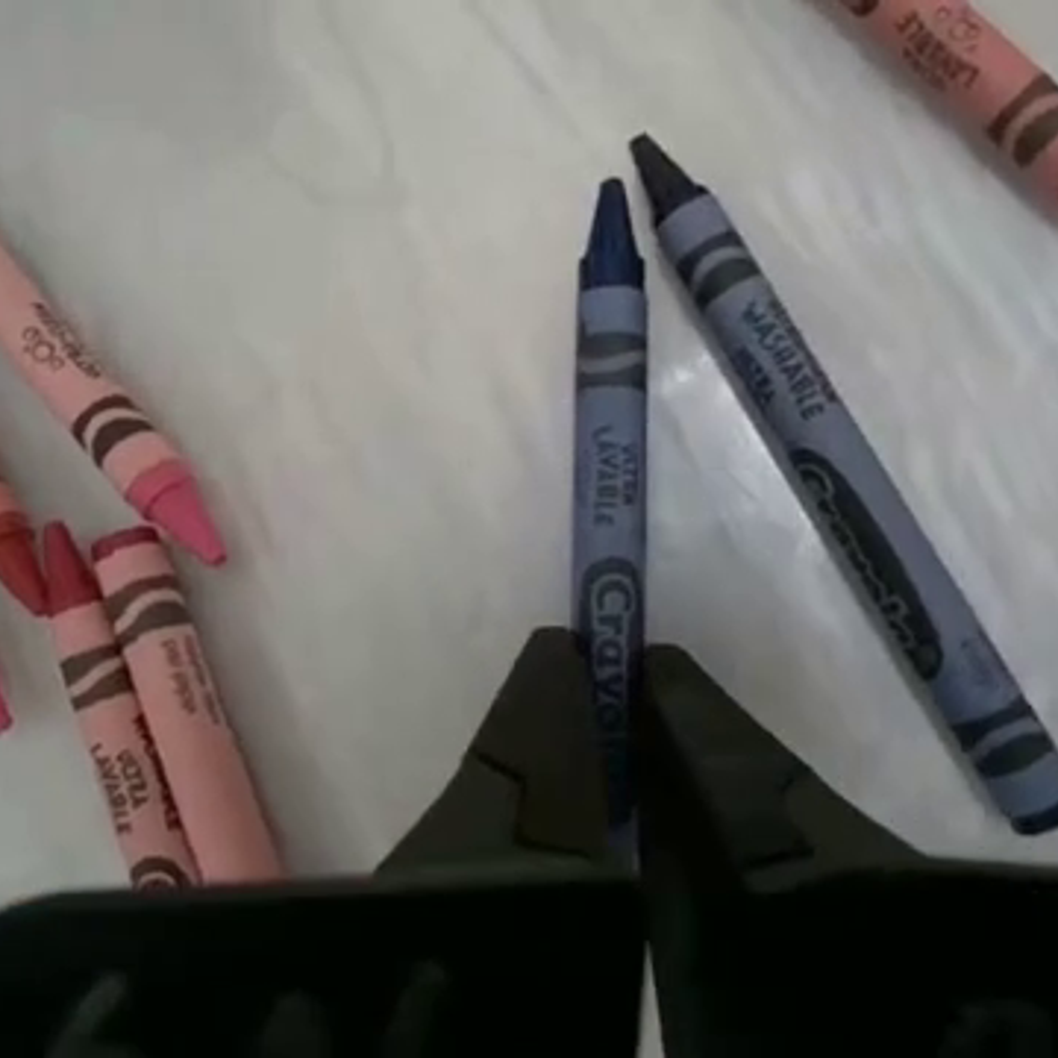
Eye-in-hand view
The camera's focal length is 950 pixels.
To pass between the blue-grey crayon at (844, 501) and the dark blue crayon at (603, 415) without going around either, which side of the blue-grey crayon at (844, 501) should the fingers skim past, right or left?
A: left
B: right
A

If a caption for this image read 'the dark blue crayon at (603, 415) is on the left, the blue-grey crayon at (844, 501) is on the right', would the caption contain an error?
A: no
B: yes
A

